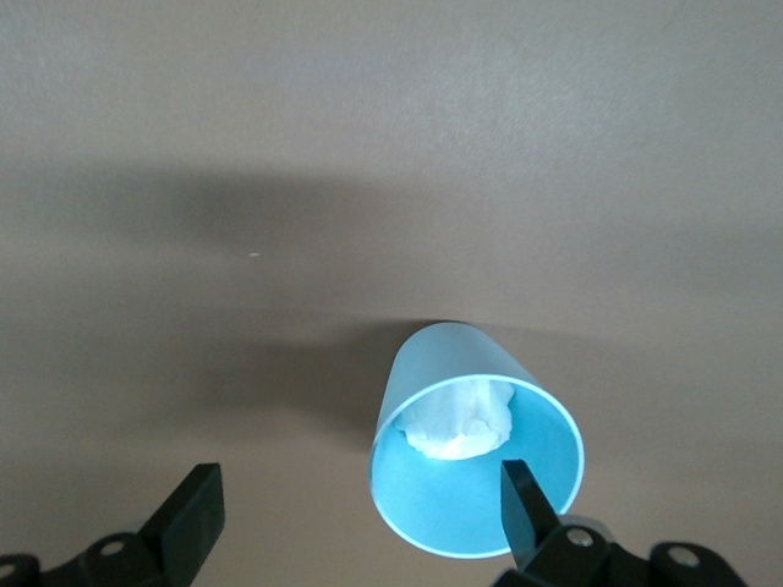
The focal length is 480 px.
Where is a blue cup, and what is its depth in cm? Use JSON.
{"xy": [442, 504], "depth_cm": 19.4}
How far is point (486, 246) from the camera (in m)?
0.224
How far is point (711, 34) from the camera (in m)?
0.201
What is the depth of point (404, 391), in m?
0.166
